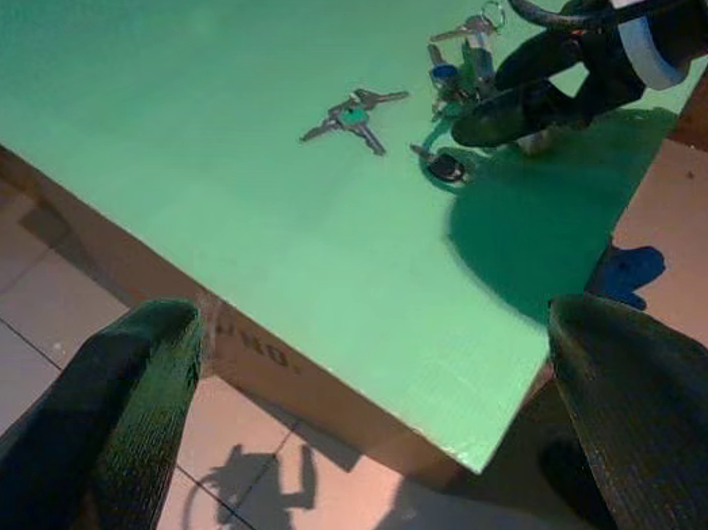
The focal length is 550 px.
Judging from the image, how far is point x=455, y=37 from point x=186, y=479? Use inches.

24.9 in.

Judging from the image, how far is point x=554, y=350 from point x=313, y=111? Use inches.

12.7 in.

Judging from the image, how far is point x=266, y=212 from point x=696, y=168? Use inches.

37.5 in.

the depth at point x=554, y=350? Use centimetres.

10.1 cm.

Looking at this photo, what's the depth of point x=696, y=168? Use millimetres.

1008 mm.

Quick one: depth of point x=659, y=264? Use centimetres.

88.2 cm.

